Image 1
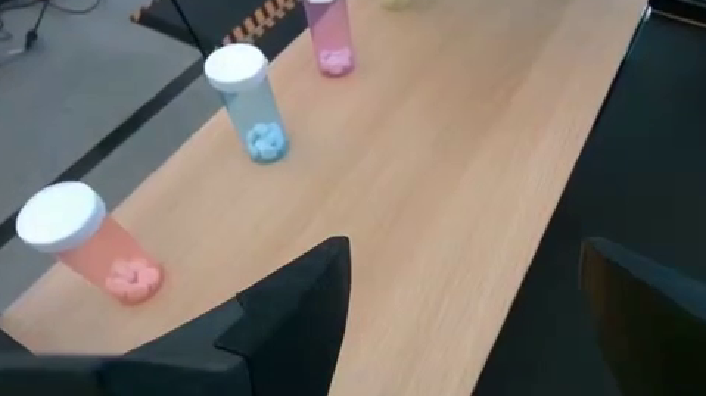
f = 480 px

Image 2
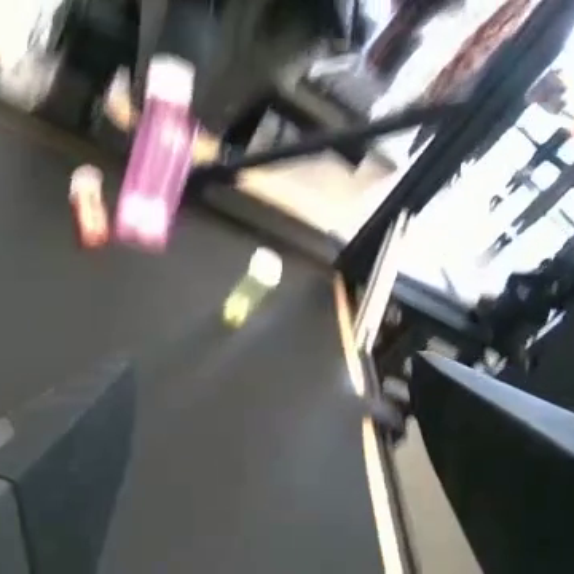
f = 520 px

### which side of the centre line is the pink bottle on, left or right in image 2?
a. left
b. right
a. left

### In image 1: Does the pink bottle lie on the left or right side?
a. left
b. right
a. left

